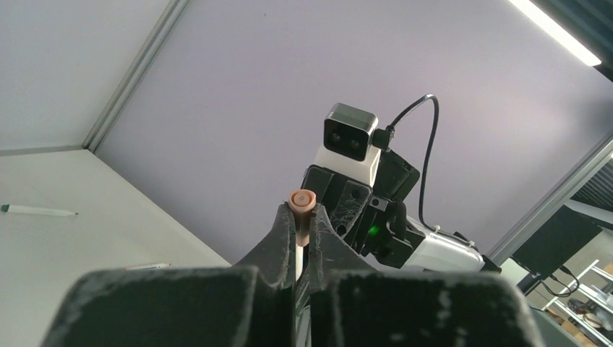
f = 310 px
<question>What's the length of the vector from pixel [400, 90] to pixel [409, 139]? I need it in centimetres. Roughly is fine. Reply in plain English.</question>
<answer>The Euclidean distance from pixel [400, 90] to pixel [409, 139] measures 12 cm.</answer>
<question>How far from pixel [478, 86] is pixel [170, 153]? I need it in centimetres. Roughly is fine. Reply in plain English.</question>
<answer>From pixel [170, 153] to pixel [478, 86] it is 81 cm.</answer>
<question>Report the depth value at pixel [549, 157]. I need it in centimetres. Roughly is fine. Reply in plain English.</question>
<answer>The camera is separated from pixel [549, 157] by 75 cm.</answer>
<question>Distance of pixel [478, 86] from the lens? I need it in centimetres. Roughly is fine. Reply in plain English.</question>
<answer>Along the camera's viewing axis, pixel [478, 86] is 75 cm out.</answer>
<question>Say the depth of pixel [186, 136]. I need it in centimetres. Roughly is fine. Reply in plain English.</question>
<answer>Relative to the camera, pixel [186, 136] sits at a depth of 84 cm.</answer>
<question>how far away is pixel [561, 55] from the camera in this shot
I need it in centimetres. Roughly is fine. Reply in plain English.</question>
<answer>The estimated depth of pixel [561, 55] from the camera is 72 cm.</answer>
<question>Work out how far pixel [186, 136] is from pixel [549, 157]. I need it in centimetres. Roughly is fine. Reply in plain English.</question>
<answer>Straight-line distance, pixel [186, 136] to pixel [549, 157]: 93 cm.</answer>
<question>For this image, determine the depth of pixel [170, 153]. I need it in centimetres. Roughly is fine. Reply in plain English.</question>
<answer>Along the camera's viewing axis, pixel [170, 153] is 85 cm out.</answer>
